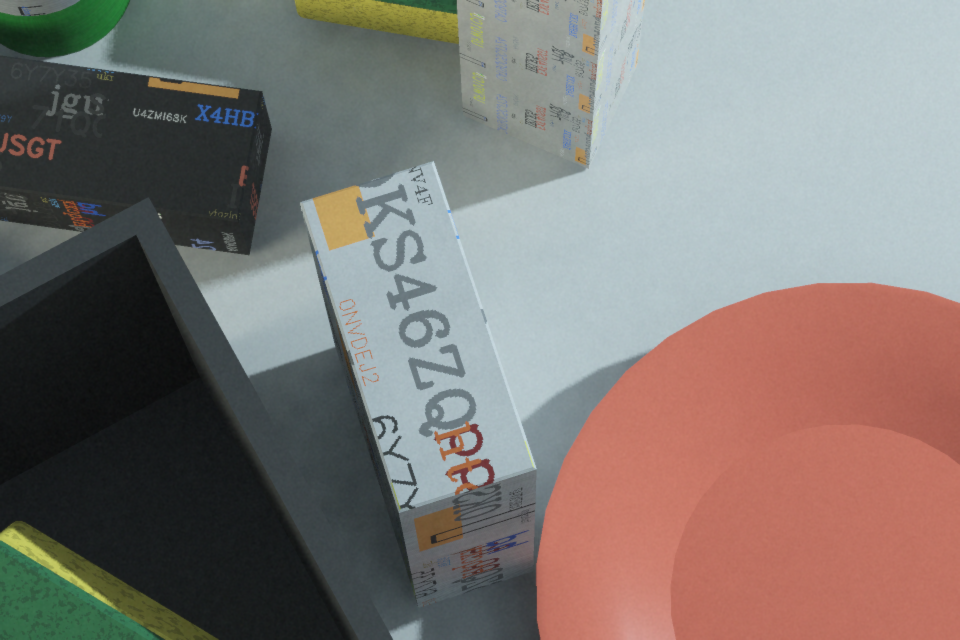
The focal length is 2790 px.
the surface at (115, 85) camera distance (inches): 37
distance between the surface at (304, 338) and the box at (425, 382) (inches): 7
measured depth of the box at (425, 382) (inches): 31
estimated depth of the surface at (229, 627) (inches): 37
